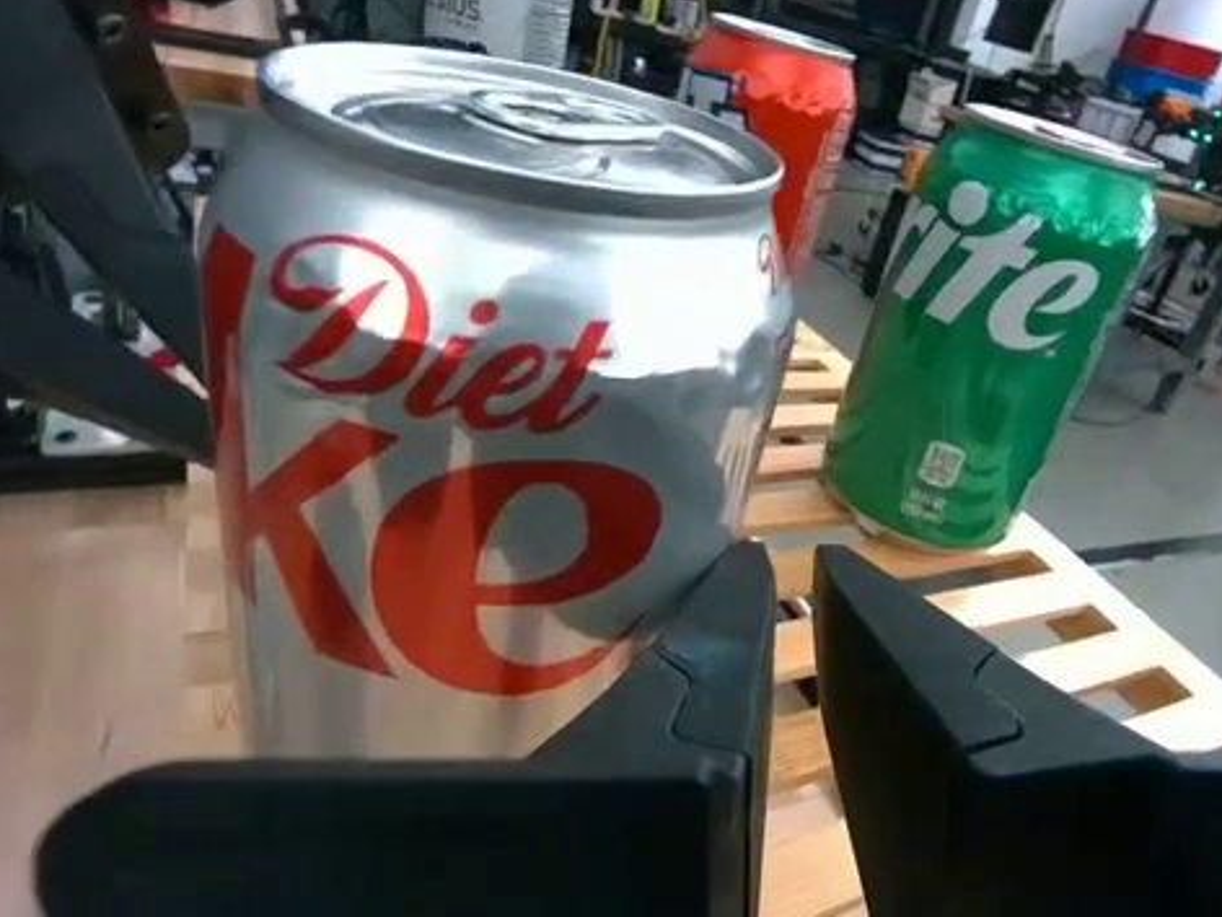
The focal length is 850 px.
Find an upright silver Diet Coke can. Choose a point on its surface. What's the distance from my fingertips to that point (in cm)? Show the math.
Where the fingertips would meet: pixel (815, 588), depth ≈ 10.9 cm
Upright silver Diet Coke can: pixel (490, 426), depth ≈ 7.5 cm
Forward = object depth - fingertip depth = 7.5 - 10.9 = -3.4 cm
Right of the fingertips ≈ -3.2 cm
Down from the fingertips ≈ -2.0 cm
Total distance = sqrt(forward^2 + right^2 + down^2) = sqrt((-3.4)^2 + (-3.2)^2 + (-2.0)^2) = 5.1 cm
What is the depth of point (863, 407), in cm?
25.3
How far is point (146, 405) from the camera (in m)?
0.121
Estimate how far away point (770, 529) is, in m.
0.257
